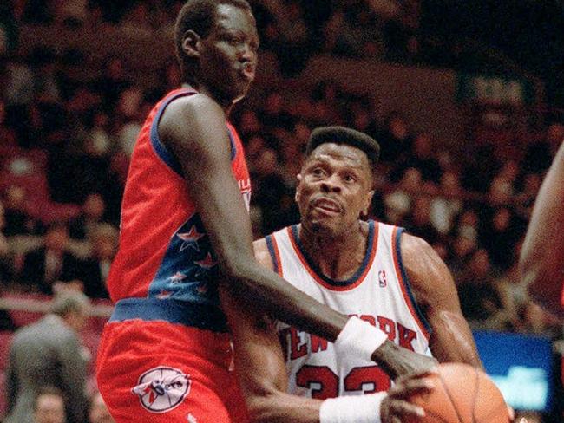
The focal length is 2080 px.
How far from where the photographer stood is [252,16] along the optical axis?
6.76m

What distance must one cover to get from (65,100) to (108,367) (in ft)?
55.5

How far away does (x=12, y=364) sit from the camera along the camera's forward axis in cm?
1380

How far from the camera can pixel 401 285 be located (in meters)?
7.18

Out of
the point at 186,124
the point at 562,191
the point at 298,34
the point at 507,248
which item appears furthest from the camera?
the point at 298,34

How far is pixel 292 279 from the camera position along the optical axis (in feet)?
23.8

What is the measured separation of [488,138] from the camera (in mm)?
29437

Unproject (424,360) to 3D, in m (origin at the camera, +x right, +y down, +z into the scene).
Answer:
(0.40, 0.42, 5.88)

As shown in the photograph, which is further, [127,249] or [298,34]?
[298,34]

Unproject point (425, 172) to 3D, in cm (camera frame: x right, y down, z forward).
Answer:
(167, -46, 2425)

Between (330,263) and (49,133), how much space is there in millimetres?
14587

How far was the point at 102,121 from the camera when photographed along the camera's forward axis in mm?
21062

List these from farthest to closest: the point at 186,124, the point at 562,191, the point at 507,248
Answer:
the point at 507,248
the point at 186,124
the point at 562,191

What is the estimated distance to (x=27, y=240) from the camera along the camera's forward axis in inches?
675

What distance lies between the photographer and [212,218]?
19.9 feet

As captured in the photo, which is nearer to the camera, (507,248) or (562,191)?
(562,191)

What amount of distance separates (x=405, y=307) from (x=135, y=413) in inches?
50.9

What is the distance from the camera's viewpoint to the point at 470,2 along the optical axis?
32469 millimetres

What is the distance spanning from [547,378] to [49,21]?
1124 centimetres

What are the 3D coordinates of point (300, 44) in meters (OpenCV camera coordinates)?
(0.26, -2.30, 28.59)

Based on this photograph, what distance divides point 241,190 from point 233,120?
17916 mm

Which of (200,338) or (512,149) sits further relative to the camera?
(512,149)

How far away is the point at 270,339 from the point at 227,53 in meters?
0.91
